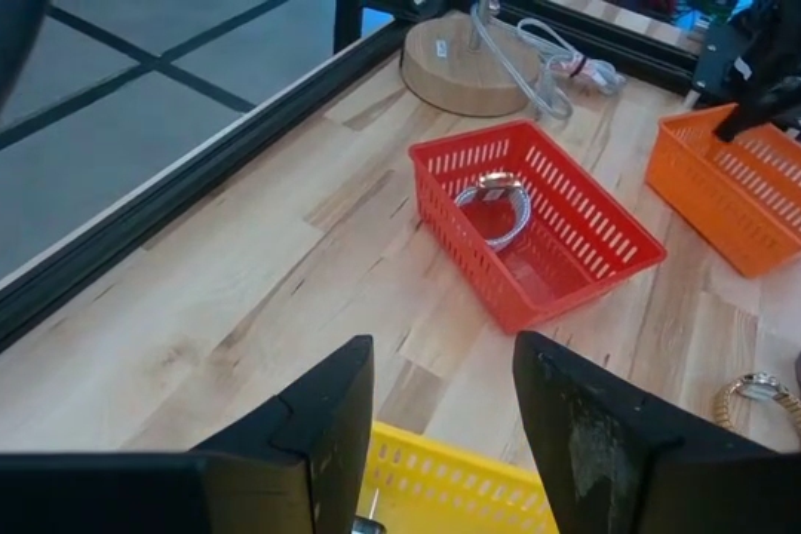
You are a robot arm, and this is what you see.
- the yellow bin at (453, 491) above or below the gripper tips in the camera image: below
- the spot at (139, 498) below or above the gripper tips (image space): below
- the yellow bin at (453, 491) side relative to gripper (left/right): right
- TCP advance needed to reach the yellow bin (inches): 3.3
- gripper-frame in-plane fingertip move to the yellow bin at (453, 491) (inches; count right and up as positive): (0.5, -4.8)
